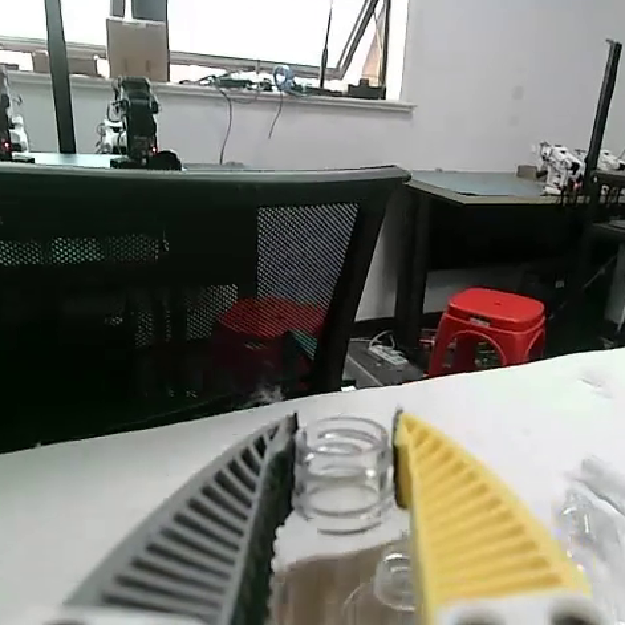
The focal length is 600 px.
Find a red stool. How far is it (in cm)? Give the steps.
Pixel: (506, 320)
Edges: (436, 334), (544, 319)
Span in the image = √((544 - 436)² + (334 - 319)²) = 109 px
Actual span ≈ 31.4 cm
Depth = focal length × actual span / span in the image = 600 × 31.4 / 109 = 172.8 cm
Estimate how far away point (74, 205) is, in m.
0.441
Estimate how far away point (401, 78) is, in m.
2.278
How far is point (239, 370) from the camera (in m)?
0.571
